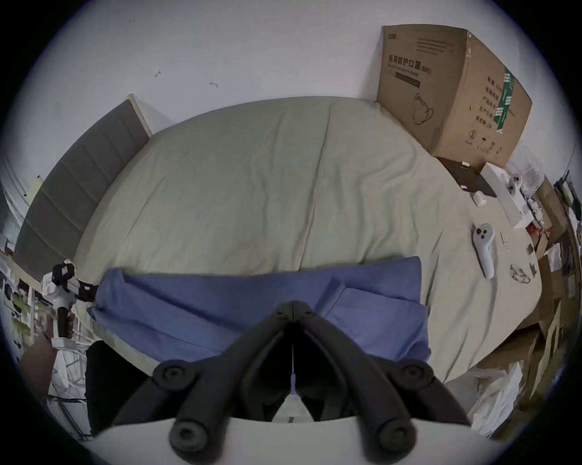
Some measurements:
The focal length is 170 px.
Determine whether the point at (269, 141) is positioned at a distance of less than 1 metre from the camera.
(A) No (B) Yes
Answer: (B)
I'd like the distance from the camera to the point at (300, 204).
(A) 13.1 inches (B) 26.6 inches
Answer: (A)
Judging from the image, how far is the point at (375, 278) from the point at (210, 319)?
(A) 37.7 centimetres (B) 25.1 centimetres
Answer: (B)
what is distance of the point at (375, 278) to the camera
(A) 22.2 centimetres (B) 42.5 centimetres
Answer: (A)
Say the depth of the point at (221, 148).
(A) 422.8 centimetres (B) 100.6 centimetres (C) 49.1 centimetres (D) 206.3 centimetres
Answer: (C)
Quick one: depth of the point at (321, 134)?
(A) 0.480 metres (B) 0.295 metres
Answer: (A)
